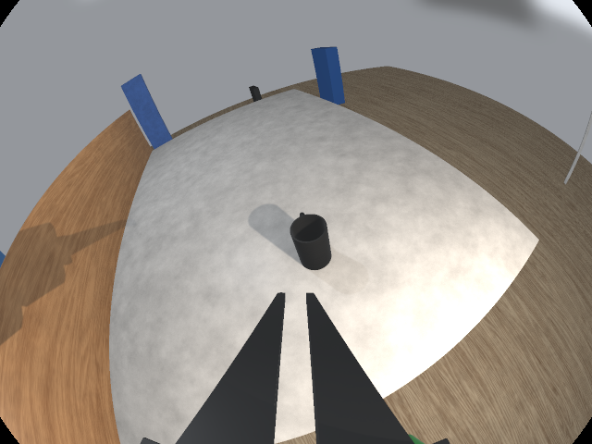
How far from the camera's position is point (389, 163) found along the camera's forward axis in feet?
2.010

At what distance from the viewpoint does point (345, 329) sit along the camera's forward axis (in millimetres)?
342

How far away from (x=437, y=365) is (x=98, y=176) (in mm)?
1640

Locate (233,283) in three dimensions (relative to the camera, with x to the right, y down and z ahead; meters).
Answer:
(-0.135, 0.133, 0.452)

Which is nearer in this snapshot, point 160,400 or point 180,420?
point 180,420

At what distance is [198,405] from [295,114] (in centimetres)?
117.2

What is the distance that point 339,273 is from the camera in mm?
418

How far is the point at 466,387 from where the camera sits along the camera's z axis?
1.882ft

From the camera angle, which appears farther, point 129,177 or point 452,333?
point 129,177

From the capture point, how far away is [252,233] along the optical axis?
53.8cm

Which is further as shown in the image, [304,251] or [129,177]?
[129,177]

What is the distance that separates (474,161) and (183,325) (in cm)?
230.2

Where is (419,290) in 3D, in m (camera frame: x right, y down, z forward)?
(0.229, 0.128, 0.352)

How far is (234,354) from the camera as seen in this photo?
34.5cm

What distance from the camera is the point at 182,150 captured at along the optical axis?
1076mm

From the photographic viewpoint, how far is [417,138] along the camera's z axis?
6.132 ft

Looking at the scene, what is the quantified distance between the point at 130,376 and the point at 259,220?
52.3cm

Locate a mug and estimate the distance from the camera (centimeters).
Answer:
(314, 250), 38.2 centimeters
